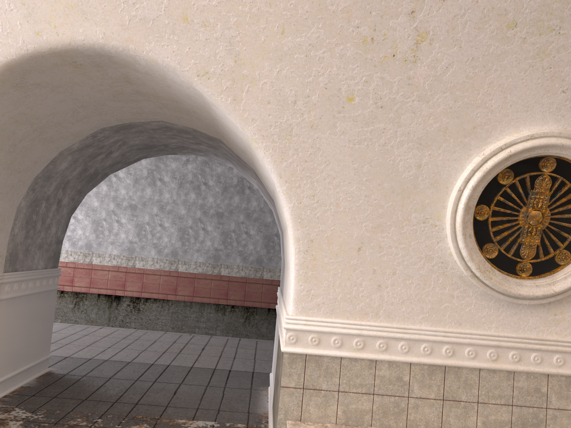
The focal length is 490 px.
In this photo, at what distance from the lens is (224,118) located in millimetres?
3530

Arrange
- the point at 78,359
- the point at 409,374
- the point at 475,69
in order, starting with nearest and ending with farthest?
the point at 475,69 → the point at 409,374 → the point at 78,359

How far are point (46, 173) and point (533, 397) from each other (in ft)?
15.5

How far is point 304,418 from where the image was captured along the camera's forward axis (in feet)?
11.4

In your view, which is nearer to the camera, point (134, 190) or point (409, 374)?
point (409, 374)

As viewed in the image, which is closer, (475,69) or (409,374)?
(475,69)

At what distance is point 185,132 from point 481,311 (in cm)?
334

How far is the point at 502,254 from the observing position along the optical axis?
3875 mm

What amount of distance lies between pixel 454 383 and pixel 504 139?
1746mm

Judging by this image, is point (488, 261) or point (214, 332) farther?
point (214, 332)

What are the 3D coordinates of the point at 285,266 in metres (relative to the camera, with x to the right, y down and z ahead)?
(0.00, 0.49, 4.61)

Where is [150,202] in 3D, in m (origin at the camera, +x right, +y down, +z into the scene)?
(-3.11, -0.26, 11.36)

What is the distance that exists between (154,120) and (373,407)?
3.28 m

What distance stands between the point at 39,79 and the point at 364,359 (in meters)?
3.03

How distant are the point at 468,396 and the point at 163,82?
10.3 feet

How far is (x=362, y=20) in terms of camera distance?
295cm

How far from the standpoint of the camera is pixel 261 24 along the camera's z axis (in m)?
2.98

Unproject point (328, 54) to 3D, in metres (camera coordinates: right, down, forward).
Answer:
(0.27, -0.99, 3.07)

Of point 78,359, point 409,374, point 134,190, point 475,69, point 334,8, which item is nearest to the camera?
point 334,8

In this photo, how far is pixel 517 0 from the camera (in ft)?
9.33

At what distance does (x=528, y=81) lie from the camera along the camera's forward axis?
3.13 metres

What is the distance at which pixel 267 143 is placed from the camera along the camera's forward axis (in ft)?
10.9

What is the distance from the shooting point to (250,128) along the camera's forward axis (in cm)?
330
